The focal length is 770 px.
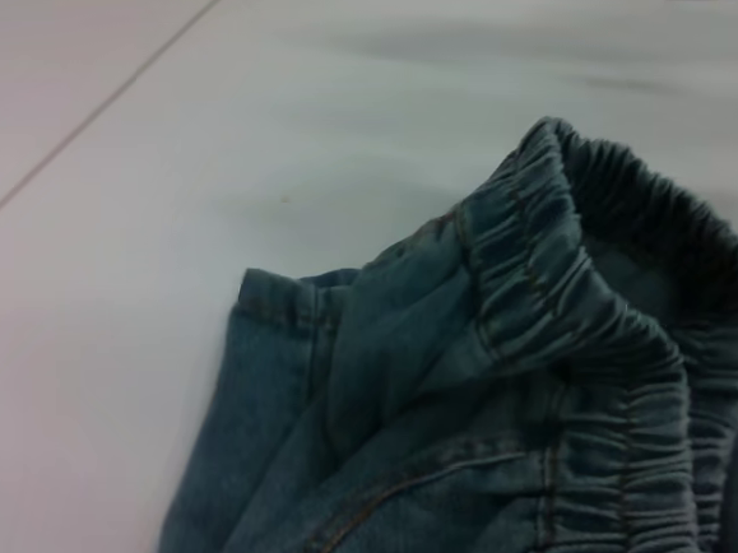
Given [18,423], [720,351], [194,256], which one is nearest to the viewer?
[720,351]

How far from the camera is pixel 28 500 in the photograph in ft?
0.986

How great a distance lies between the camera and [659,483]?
232 millimetres

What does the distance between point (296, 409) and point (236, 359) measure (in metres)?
0.038

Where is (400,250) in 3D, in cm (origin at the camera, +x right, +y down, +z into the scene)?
(1.2, -1.0, 29.2)

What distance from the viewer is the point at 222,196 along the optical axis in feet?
1.408

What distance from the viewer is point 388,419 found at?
0.906ft

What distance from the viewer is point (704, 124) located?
453mm

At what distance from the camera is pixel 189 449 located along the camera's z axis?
0.313 metres

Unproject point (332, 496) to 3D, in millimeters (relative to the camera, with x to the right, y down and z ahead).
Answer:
(-13, 76, 269)

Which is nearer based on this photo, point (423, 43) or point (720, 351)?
point (720, 351)

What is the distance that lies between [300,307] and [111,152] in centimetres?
19.5

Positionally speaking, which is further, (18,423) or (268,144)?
(268,144)

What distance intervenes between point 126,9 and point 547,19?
312 mm

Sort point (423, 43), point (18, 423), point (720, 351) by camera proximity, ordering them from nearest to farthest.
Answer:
point (720, 351), point (18, 423), point (423, 43)

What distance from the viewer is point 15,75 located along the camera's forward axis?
533 mm

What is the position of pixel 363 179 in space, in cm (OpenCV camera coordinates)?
(-0.3, -5.5, 43.4)

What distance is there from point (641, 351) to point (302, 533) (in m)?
0.127

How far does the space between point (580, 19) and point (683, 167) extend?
0.174 m

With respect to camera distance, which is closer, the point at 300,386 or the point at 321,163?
the point at 300,386

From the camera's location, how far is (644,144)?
1.453 ft

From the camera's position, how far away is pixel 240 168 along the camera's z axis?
447 millimetres

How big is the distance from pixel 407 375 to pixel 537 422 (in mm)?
46
